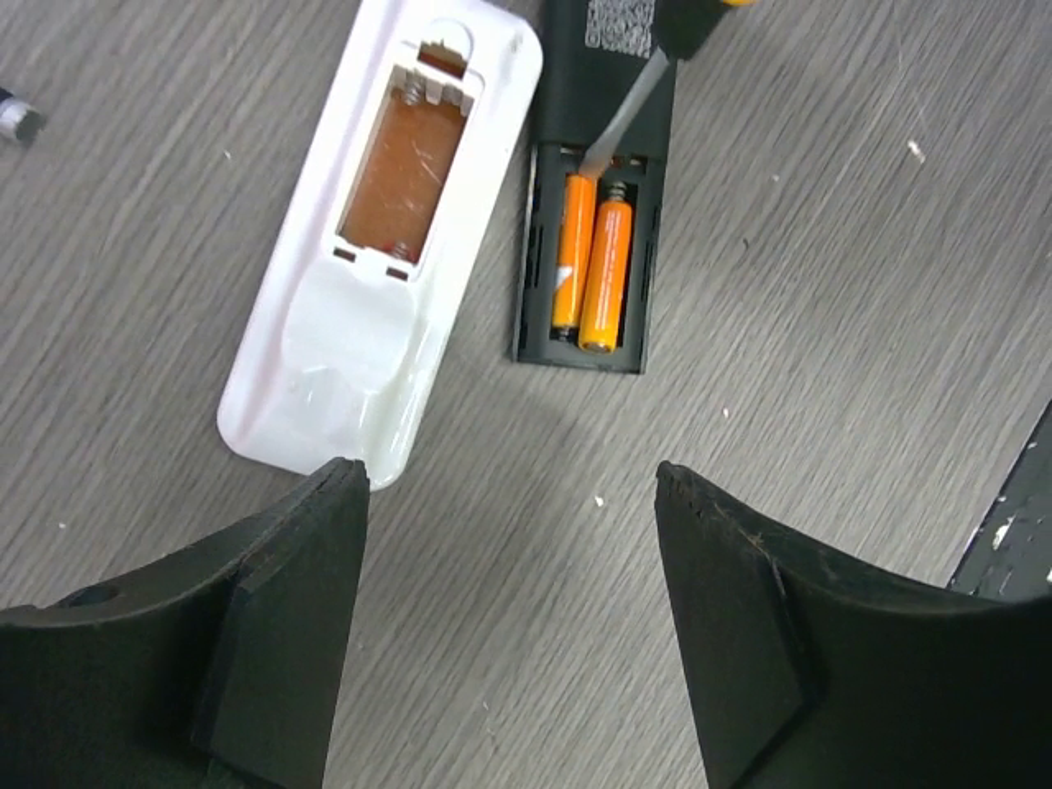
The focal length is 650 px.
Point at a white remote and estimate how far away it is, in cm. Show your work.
Position in the image: (355, 329)
Endpoints: (290, 203), (471, 266)
Span in pixels = sqrt((471 - 290)^2 + (266 - 203)^2) = 192 px
Actual span ≈ 4.7 cm
Distance from the camera = focal length * actual span / span in pixels = 650 * 4.7 / 192 = 15.9 cm
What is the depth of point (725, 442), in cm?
20.4
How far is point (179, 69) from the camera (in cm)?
16.7
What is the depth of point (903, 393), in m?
0.22
